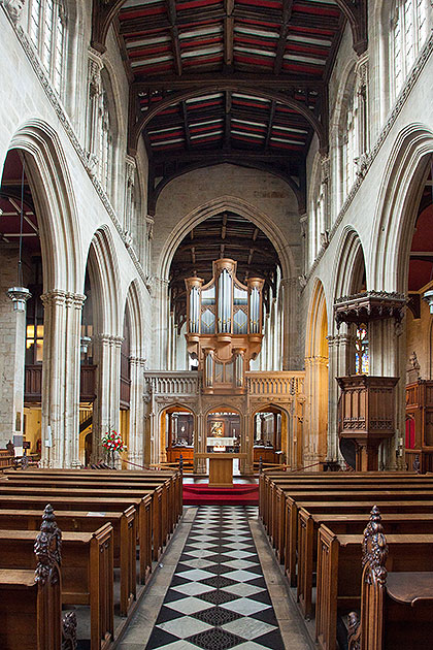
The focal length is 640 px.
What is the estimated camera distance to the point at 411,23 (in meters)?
10.5

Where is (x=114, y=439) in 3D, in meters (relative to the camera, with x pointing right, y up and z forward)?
(-2.33, -2.62, 14.80)

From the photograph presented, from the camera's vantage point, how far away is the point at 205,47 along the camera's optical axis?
1678 cm

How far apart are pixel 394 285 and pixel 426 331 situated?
9.90 m

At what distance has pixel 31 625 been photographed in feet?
9.53

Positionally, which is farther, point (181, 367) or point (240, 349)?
point (181, 367)

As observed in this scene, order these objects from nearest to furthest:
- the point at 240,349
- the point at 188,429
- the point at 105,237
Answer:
1. the point at 105,237
2. the point at 240,349
3. the point at 188,429

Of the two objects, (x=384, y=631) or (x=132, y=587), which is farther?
(x=132, y=587)

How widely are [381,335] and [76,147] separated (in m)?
6.56

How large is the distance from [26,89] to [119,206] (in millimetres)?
7799

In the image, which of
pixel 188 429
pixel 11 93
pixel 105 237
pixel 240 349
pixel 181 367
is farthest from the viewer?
pixel 181 367

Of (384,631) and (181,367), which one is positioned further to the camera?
(181,367)

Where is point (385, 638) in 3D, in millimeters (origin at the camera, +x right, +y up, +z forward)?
(722, -1340, 2758)

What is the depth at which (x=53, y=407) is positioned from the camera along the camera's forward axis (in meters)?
11.4

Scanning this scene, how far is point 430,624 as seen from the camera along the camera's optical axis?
111 inches

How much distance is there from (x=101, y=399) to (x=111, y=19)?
8.71 m

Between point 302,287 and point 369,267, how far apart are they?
34.5 feet

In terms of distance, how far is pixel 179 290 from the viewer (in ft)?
125

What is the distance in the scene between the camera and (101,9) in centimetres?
1327

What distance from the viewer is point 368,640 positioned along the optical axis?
2814mm

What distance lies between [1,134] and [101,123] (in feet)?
25.2

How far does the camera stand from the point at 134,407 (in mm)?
20750

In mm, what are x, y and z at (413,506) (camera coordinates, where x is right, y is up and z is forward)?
(1594, -1461, 5199)
